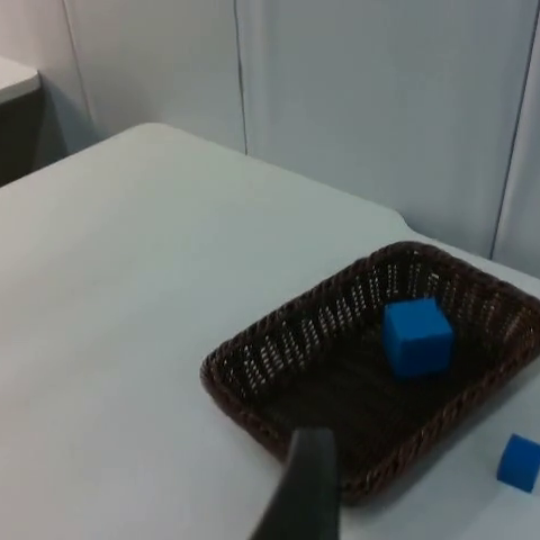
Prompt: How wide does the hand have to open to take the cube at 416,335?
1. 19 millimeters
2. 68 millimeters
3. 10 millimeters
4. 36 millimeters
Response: 2

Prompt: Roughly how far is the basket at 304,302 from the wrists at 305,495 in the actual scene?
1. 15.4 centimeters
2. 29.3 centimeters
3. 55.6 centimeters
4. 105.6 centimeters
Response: 3

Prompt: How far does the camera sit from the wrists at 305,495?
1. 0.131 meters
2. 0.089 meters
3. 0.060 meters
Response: 2

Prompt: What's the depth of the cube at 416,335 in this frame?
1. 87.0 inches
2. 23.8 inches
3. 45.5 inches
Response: 2

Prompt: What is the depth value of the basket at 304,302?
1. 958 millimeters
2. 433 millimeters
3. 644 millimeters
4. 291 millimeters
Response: 3

